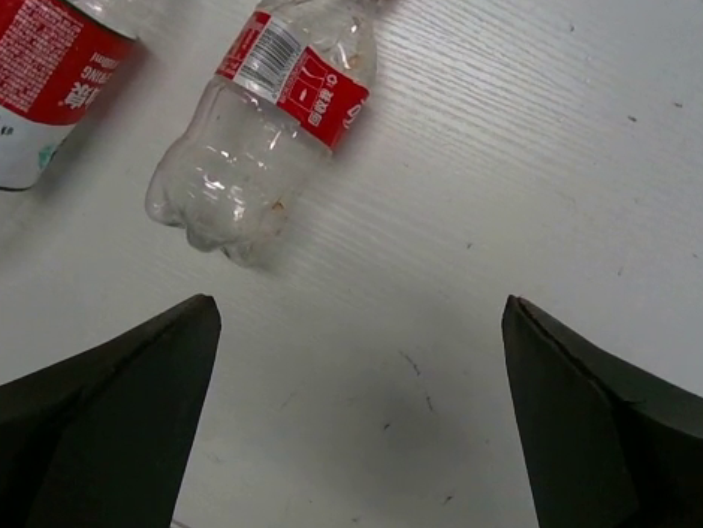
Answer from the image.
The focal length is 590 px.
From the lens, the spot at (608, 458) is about 80 mm away.
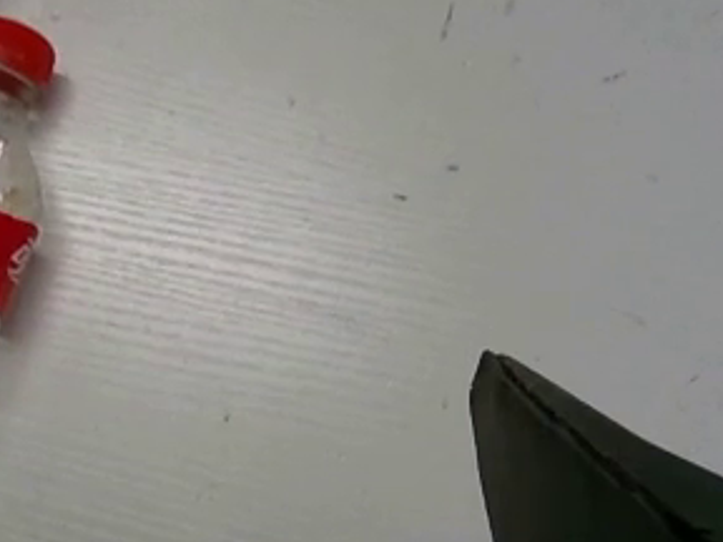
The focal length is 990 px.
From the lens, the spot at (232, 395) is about 332 mm away.
